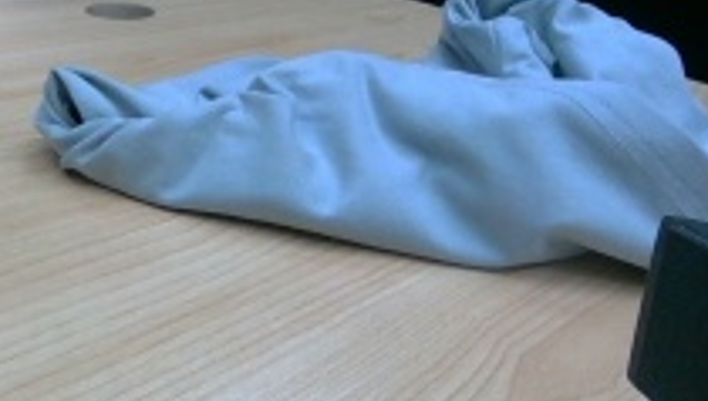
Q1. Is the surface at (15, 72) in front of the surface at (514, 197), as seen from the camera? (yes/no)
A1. no

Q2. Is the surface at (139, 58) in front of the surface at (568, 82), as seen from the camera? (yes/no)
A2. no

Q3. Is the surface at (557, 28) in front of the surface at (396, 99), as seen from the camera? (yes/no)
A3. no

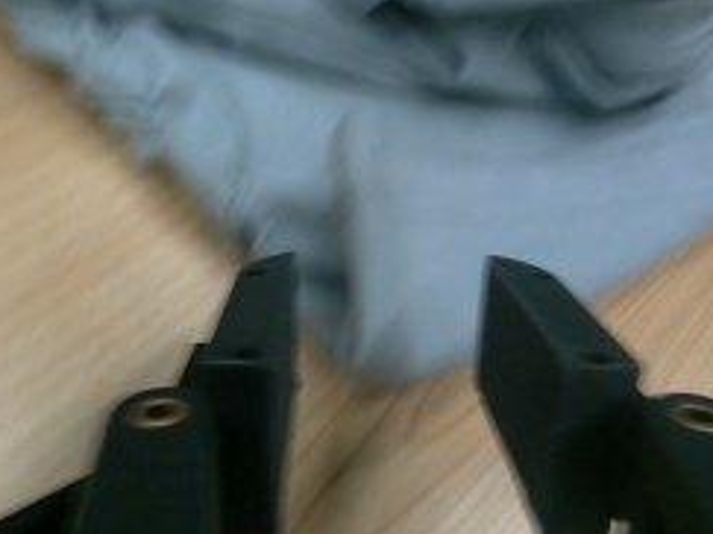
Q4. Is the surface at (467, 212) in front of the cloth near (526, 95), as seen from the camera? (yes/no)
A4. yes

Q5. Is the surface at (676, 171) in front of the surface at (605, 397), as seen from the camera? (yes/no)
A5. no

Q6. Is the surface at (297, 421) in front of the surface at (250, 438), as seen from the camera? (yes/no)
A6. no

